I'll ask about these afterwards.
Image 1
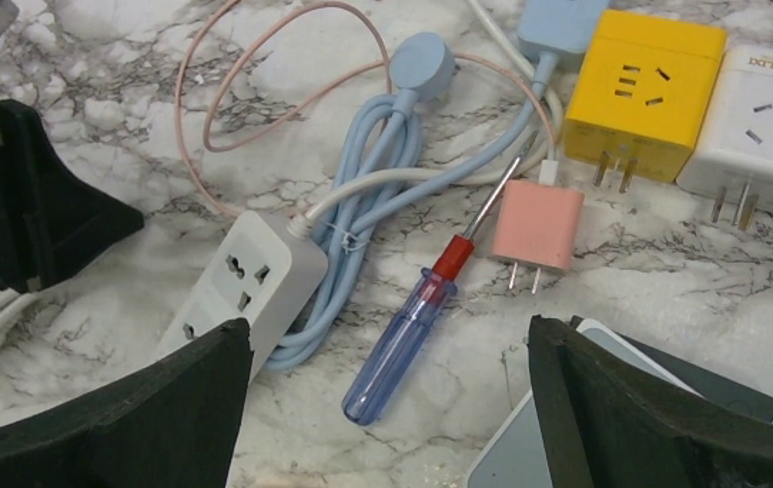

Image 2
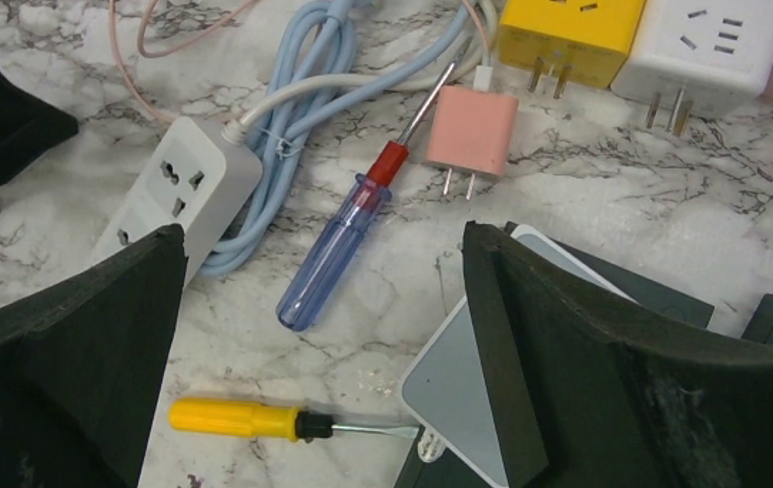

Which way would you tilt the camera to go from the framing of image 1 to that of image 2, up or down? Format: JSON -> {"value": "down"}
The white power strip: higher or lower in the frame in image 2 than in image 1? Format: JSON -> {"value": "higher"}
